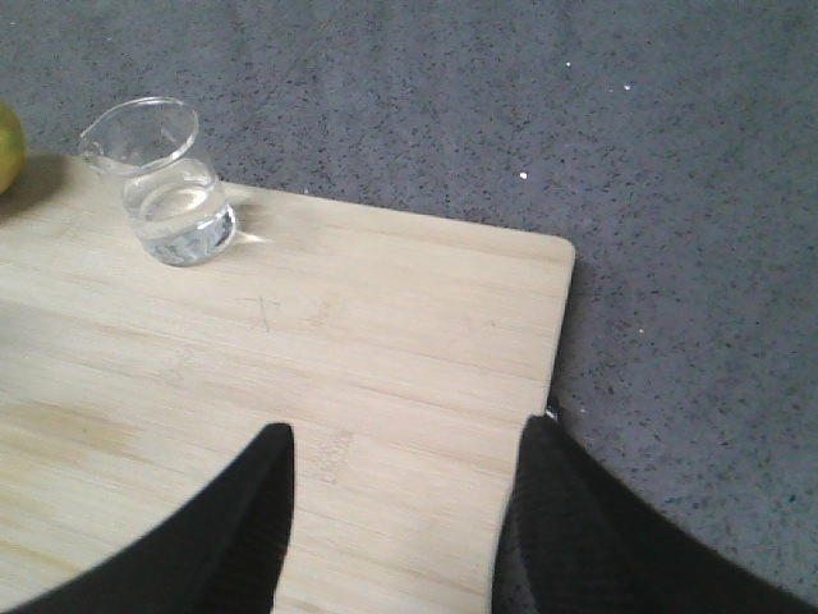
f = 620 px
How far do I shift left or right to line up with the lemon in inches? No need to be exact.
left by 8
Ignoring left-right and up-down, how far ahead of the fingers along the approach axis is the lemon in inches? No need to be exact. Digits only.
9
